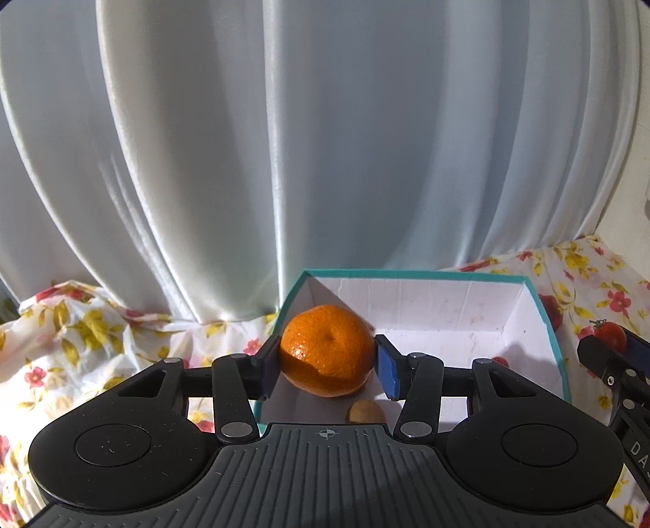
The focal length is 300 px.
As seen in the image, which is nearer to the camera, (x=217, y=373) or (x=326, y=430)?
(x=326, y=430)

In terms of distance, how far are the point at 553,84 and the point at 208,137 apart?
470 millimetres

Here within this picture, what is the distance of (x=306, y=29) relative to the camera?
8.65 inches

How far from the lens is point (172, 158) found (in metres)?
0.273

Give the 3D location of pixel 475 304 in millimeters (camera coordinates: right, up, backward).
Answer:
(196, -47, -361)

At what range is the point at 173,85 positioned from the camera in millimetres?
226

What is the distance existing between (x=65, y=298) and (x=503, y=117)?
27.28 inches

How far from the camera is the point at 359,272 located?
361 mm

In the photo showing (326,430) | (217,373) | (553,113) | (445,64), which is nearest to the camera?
(326,430)

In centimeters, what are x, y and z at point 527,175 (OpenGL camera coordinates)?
(32.0, 14.7, -38.8)

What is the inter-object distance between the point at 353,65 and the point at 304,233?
0.677ft

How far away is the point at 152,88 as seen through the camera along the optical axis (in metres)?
0.218

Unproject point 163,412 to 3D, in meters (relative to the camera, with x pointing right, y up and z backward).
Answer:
(-0.040, -0.036, -0.061)

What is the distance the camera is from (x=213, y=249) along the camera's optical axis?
1.188ft

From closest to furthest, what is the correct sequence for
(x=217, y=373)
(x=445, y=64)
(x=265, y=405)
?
1. (x=217, y=373)
2. (x=265, y=405)
3. (x=445, y=64)

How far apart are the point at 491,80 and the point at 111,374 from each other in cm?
61.6

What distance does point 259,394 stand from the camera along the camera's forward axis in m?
0.099

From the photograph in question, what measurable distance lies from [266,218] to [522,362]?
1.208 feet

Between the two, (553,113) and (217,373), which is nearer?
(217,373)

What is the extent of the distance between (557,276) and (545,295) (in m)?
0.072

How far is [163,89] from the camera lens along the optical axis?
0.224 meters

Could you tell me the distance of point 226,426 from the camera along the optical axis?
0.202 ft
